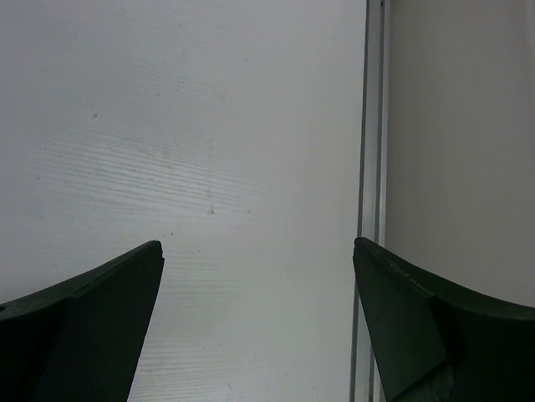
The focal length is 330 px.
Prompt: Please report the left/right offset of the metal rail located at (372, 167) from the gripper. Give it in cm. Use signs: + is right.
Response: 13.8

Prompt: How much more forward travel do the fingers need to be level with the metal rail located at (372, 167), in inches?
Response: 8.8

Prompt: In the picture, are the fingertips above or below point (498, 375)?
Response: above

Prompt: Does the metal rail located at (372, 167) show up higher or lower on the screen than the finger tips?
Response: higher

